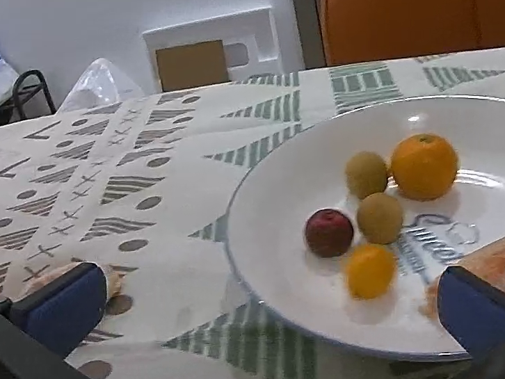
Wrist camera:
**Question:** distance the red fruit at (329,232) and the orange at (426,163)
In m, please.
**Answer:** 0.066 m

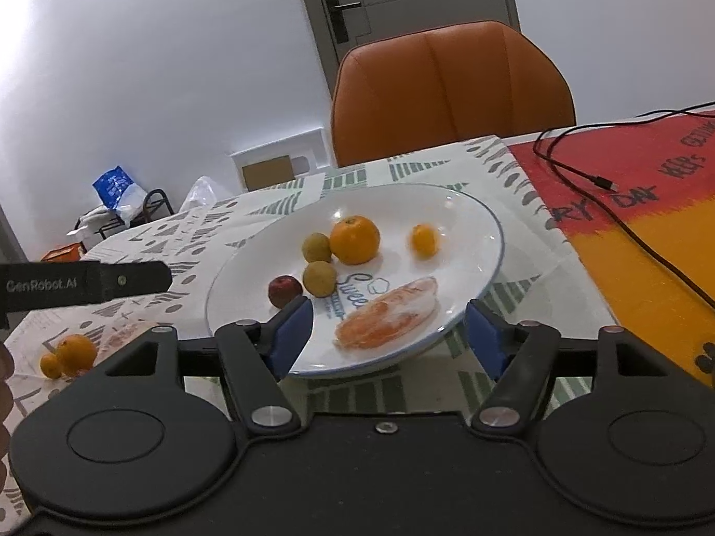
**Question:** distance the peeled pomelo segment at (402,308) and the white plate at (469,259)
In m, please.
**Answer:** 0.058 m

